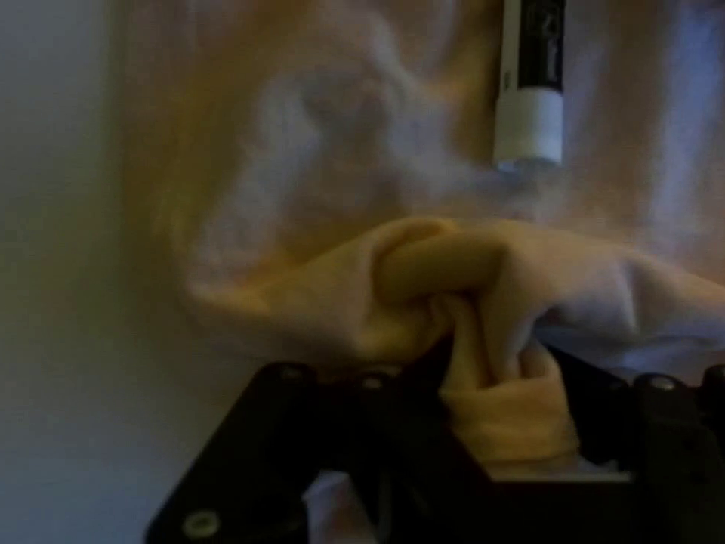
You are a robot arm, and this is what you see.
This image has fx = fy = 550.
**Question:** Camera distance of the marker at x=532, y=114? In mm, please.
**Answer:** 149 mm.

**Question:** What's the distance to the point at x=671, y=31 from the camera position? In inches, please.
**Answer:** 6.4 in.

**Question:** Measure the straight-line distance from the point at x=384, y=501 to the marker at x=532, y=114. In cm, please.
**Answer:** 10.5 cm.

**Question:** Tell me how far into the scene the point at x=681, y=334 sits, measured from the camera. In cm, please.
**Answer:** 14.4 cm.

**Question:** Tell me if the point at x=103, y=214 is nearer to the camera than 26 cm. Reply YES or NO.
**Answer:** YES.

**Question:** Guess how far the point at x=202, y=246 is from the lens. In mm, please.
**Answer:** 148 mm.

